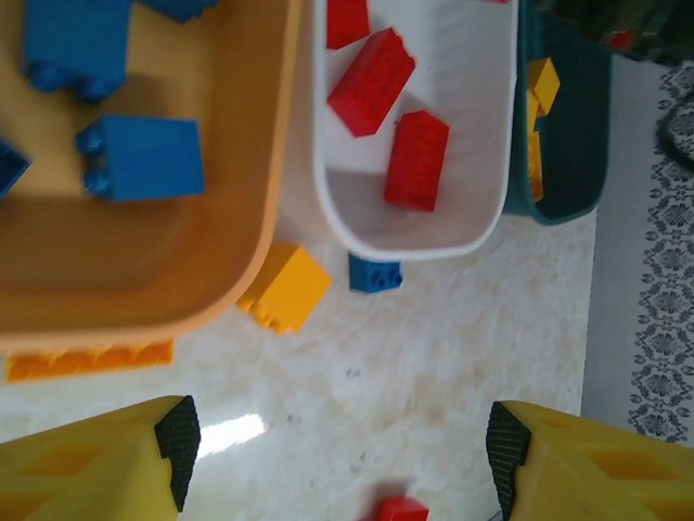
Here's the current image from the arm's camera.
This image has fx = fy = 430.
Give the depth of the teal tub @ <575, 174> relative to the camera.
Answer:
41.7 cm
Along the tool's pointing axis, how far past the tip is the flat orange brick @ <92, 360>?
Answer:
7.3 cm
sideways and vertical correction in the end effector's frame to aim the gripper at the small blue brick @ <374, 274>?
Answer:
Right by 2.1 cm / down by 5.8 cm
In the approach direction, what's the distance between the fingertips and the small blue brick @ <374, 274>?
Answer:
18.1 cm
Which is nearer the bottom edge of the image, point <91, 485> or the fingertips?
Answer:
Point <91, 485>
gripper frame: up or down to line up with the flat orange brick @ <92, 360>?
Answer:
Down
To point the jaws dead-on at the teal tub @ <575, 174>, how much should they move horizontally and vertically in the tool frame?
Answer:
Right by 22.8 cm / down by 3.1 cm
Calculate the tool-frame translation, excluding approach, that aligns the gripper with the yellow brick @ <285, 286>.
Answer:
Left by 3.0 cm / down by 3.7 cm
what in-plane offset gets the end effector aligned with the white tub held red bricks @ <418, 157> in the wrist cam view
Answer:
Right by 5.1 cm / up by 0.9 cm
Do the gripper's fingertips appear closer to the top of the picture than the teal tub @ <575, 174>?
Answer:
No
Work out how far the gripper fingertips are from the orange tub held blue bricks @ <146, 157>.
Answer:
13.5 cm
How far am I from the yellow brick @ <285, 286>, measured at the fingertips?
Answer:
13.6 cm
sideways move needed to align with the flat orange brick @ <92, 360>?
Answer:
Left by 10.6 cm
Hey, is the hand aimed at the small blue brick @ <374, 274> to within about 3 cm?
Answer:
No
